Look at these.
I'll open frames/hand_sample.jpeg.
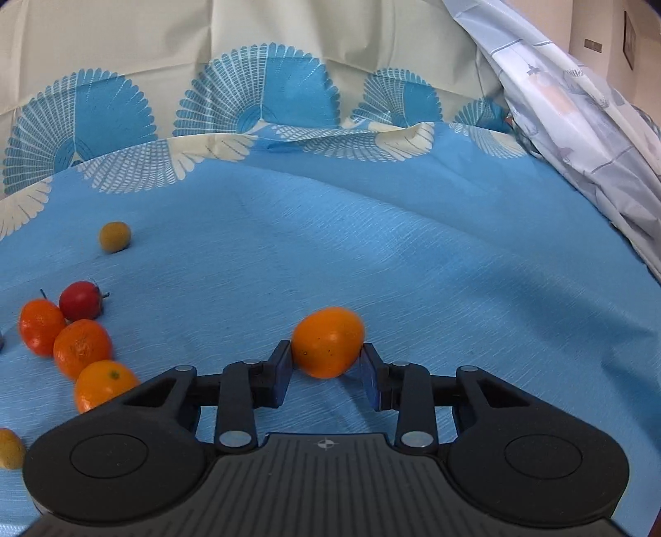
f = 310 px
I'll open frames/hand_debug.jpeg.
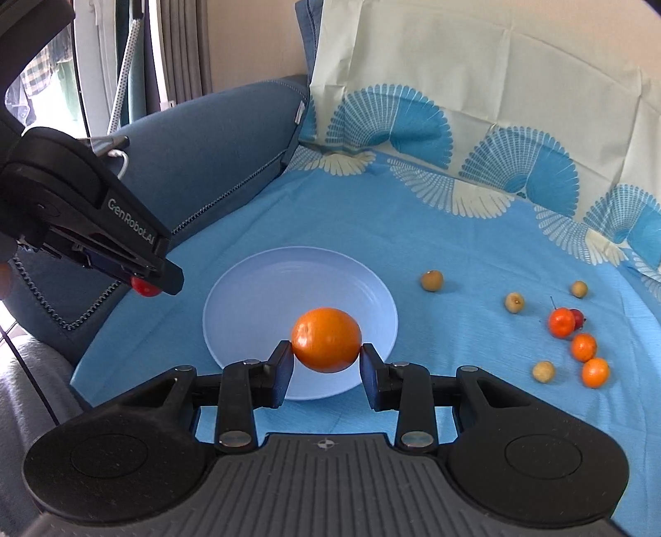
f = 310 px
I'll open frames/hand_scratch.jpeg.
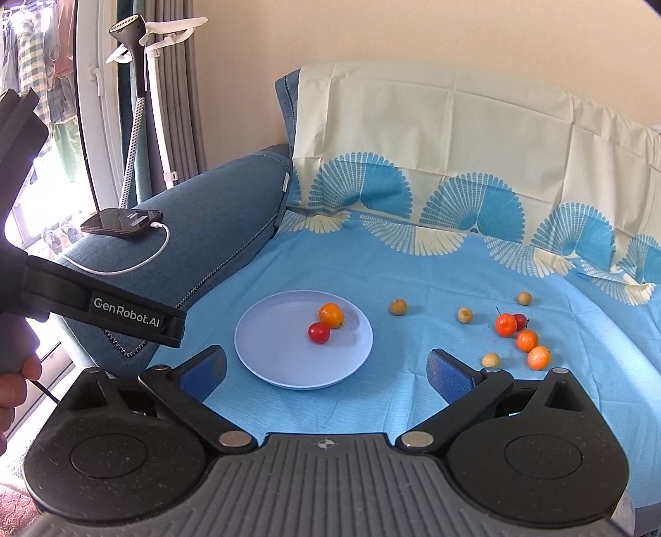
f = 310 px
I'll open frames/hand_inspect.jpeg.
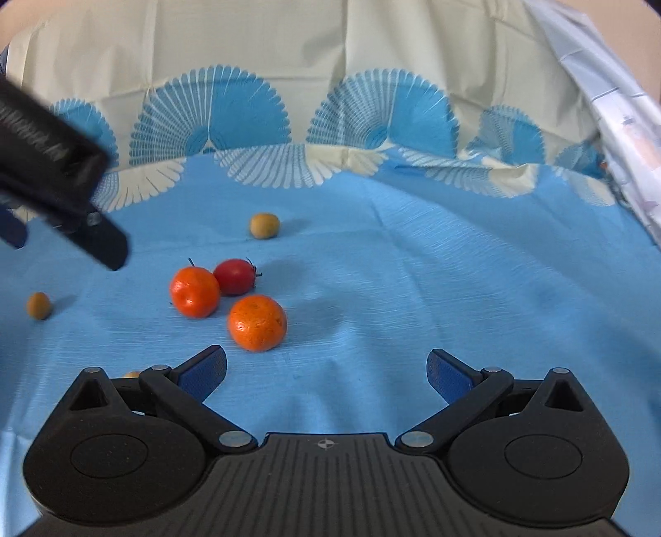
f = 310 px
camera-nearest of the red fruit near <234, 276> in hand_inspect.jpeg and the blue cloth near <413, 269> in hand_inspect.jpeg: The red fruit.
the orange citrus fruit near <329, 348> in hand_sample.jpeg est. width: 1.2 inches.
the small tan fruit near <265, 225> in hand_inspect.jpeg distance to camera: 10.9 inches.
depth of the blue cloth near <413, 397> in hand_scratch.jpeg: 14.0 inches.
